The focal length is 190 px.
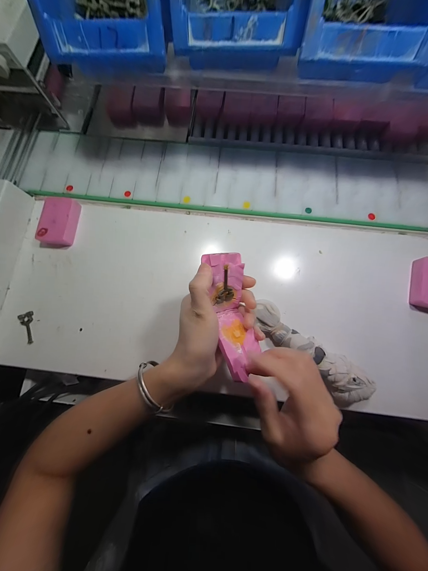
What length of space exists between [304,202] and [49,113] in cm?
45.5

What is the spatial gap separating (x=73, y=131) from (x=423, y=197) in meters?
0.592

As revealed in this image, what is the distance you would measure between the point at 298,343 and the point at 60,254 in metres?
0.367

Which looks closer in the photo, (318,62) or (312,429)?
(312,429)

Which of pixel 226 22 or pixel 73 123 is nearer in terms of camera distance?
pixel 226 22

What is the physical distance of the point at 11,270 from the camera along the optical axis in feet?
0.952

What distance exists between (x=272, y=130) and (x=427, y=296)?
0.351 metres

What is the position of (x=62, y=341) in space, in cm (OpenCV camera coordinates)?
(-21.3, 7.9, 27.2)

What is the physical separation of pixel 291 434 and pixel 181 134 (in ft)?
1.461

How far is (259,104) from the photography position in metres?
0.329

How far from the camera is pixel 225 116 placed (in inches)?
13.38

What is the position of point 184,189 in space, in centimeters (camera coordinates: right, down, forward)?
(-4.7, -15.5, 31.0)

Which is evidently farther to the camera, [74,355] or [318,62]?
[74,355]

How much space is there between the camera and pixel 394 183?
0.308 metres

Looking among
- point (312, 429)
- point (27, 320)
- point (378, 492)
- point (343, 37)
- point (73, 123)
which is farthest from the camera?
point (73, 123)

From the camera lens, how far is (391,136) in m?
0.318

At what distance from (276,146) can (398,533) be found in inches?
20.46

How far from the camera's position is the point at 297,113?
0.325m

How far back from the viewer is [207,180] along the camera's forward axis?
1.025 ft

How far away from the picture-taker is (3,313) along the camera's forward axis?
0.917ft

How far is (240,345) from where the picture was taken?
19.6 centimetres

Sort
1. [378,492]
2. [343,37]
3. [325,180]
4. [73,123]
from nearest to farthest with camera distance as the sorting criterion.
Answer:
1. [343,37]
2. [378,492]
3. [325,180]
4. [73,123]

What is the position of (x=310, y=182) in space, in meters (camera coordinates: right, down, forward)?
(0.154, -0.165, 0.308)
